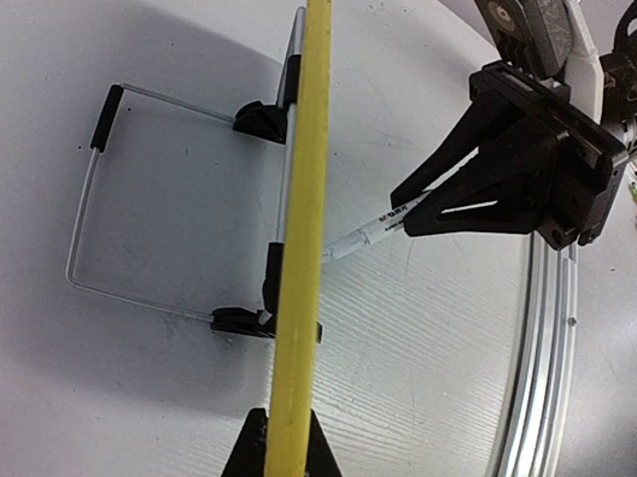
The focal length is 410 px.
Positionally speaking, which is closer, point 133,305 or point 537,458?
point 133,305

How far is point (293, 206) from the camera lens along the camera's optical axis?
6.1 cm

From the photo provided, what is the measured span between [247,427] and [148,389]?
7.02 inches

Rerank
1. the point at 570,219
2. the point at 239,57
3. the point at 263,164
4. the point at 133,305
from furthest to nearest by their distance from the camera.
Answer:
the point at 239,57, the point at 263,164, the point at 133,305, the point at 570,219

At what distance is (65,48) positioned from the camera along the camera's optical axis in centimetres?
26.4

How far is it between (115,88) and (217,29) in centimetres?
12.3

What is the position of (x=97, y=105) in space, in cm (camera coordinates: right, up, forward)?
(-16.5, 9.9, 26.4)

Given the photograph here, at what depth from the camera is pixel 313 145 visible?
6.5cm

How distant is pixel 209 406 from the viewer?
0.241 metres

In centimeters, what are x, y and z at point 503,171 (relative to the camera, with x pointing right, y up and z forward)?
(8.6, 3.0, 17.6)

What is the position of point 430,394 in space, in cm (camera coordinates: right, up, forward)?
(9.5, -13.1, 32.1)

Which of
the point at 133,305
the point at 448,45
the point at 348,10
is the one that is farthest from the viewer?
the point at 448,45

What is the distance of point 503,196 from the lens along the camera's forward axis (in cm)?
20.4

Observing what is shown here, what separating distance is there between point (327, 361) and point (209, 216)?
135 mm

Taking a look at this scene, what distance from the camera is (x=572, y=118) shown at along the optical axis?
0.571 ft

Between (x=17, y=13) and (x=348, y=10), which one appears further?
(x=348, y=10)

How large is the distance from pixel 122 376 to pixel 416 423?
0.742 feet

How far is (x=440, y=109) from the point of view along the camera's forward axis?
45.1 centimetres

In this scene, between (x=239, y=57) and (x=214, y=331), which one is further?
(x=239, y=57)

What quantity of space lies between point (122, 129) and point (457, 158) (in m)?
0.229

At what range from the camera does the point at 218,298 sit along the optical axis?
10.54 inches

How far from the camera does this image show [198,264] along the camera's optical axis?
0.268 meters

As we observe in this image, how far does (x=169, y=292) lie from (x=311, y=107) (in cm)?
21.6
